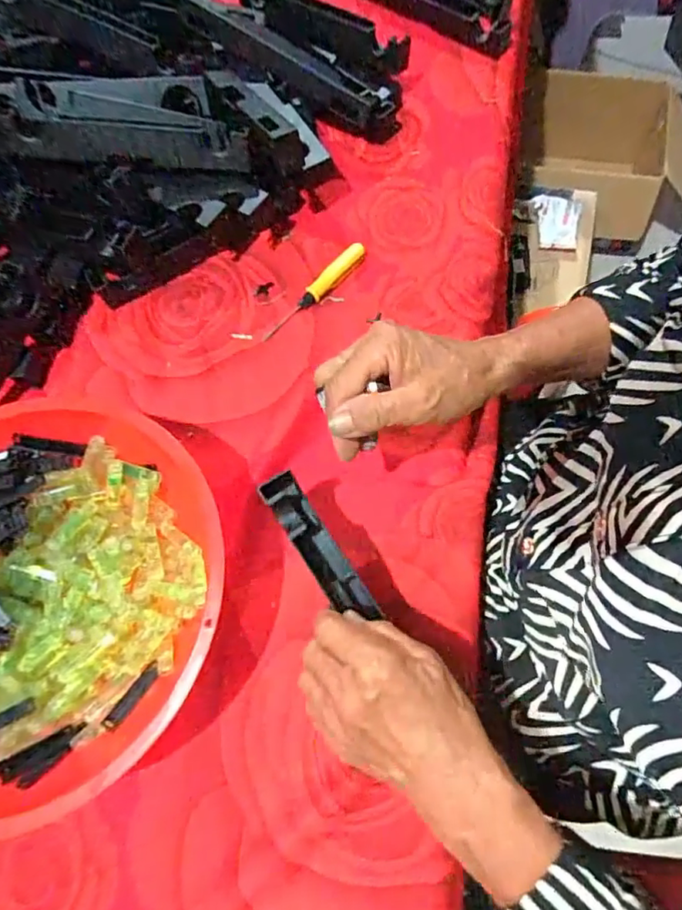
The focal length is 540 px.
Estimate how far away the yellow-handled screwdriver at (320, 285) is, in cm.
47.6
